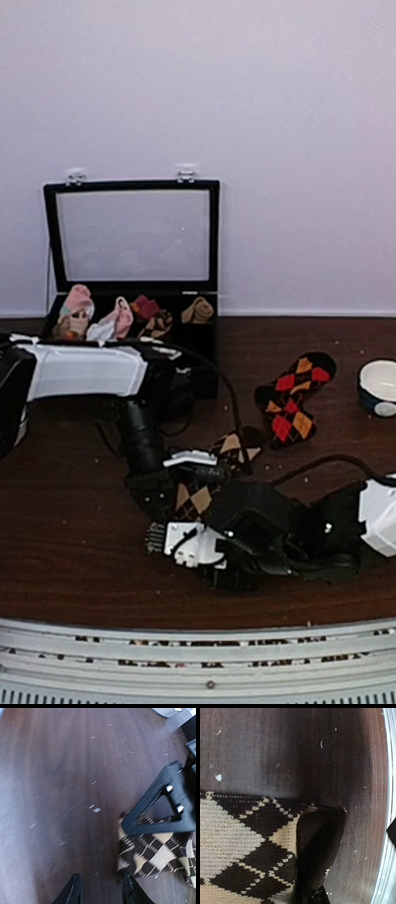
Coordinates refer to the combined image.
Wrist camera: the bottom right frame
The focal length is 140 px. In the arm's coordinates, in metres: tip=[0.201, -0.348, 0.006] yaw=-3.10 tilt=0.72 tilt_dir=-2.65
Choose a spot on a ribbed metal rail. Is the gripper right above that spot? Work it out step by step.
Ribbed metal rail: pixel (389, 815)
Going straight down, the gripper lands at: (304, 885)
Offset right in the image ~ 0.163 m
Offset up in the image ~ 0.039 m
Image right, in the arm's axes = (cos(yaw), sin(yaw)) = (cos(-3.10), sin(-3.10)) = (-0.999, -0.042)
Image up, in the arm's axes = (-sin(yaw), cos(yaw)) = (0.042, -0.999)
Move = offset right * image right + offset up * image up = 0.163 * (-0.999, -0.042) + 0.039 * (0.042, -0.999) = (-0.161, -0.046) m
Goal = tip + move = (0.201, -0.348) + (-0.161, -0.046) = (0.040, -0.394) m
Length of the move = sqrt((-0.161)**2 + (-0.046)**2) = 0.167 m
Lined up (within 0.02 m)? 0.167 >= 0.02, so no
